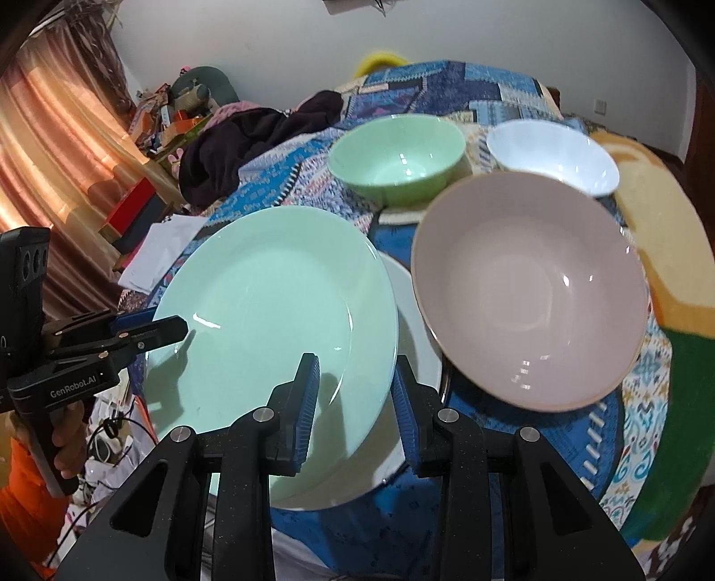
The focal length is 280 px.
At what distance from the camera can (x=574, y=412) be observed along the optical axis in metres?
0.111

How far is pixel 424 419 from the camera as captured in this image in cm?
7.5

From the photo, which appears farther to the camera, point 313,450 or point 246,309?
point 246,309

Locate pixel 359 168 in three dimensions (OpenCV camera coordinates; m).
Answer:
(0.011, -0.148, 0.296)

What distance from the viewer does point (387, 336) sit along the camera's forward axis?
0.387 ft

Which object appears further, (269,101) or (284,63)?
(269,101)

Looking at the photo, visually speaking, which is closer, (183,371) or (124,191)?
(183,371)

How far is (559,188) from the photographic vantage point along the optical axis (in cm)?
14.3

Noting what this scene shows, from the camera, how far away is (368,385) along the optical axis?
113mm

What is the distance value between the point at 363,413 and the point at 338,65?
5.381 ft

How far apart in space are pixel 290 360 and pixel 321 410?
0.121 feet

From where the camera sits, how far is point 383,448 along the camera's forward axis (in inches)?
5.24

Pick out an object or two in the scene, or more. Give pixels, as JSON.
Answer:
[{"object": "orange sleeve", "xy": [22, 506]}]

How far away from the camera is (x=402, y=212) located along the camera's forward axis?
0.242 meters

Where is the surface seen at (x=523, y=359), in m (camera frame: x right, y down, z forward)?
(0.105, 0.038, 0.141)

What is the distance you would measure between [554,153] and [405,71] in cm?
60.7

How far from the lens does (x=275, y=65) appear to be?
1.130 metres

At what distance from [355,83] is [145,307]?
81.1 cm
